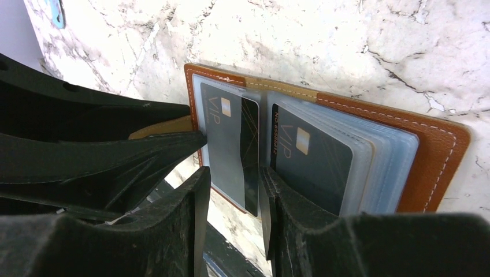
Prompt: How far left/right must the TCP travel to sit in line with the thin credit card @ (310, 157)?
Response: 3.5 cm to the right.

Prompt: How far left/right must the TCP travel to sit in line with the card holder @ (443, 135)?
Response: 7.6 cm to the right.

